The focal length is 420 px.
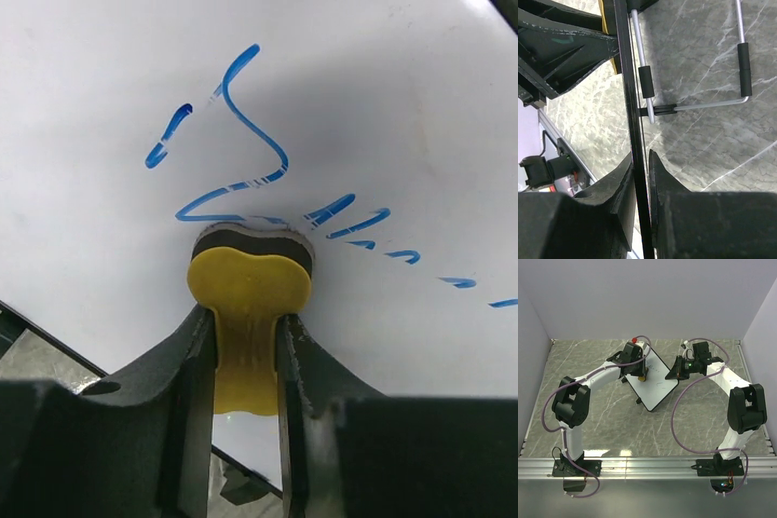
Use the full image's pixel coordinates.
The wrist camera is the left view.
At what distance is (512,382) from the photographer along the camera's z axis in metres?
0.162

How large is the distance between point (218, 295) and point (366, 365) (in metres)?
0.072

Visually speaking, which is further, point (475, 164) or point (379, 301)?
point (379, 301)

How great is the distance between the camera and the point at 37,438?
35 millimetres

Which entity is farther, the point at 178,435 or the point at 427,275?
the point at 427,275

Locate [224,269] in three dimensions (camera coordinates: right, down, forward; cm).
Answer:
(-1.0, 0.3, 12.5)

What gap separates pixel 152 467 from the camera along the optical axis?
63mm

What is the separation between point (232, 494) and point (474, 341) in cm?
17.1

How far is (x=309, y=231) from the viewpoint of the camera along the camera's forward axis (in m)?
0.132

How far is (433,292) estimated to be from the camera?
5.53 inches

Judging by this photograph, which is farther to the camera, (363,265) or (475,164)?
(363,265)

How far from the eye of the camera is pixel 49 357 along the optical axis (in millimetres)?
219

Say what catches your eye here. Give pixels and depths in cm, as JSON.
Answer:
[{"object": "yellow eraser", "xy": [248, 297], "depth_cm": 12.7}]

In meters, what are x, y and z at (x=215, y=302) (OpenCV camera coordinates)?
(-0.013, 0.013, 0.129)

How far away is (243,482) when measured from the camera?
243 mm

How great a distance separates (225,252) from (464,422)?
0.309 feet

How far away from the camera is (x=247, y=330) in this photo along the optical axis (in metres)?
0.132

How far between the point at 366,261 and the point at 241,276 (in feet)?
0.137
